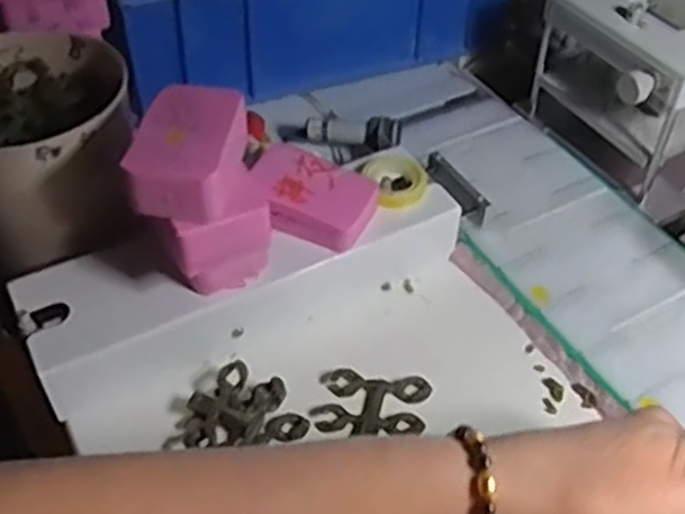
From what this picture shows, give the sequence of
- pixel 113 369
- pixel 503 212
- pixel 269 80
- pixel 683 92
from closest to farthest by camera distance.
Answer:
pixel 113 369
pixel 683 92
pixel 503 212
pixel 269 80

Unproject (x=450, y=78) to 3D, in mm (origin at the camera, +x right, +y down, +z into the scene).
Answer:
(92, -152, 675)

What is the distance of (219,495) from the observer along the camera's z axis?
0.828ft

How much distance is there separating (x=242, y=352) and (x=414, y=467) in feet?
0.709

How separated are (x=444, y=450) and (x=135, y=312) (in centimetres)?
22.3

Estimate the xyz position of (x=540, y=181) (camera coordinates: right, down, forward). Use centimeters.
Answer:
(13.9, -5.3, 55.7)

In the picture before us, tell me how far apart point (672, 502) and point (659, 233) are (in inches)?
11.69

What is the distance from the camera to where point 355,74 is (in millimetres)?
651

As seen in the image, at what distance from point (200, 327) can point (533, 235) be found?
0.223 m

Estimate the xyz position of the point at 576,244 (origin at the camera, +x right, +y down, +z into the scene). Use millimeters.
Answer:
(151, -8, 512)

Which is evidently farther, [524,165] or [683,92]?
[524,165]

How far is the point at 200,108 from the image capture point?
0.407 metres

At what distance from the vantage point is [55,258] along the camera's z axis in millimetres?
471

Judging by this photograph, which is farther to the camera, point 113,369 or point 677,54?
point 677,54

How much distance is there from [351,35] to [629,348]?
0.319 meters

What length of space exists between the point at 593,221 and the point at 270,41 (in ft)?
0.868

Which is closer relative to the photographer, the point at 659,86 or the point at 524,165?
the point at 659,86

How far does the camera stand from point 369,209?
46.6cm

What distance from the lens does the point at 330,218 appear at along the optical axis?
45.3 centimetres

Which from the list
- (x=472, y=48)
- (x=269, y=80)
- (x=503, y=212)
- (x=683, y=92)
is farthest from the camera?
(x=472, y=48)

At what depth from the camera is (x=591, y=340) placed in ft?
1.516

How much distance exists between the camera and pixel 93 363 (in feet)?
1.382

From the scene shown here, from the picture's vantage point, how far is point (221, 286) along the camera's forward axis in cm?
44.4
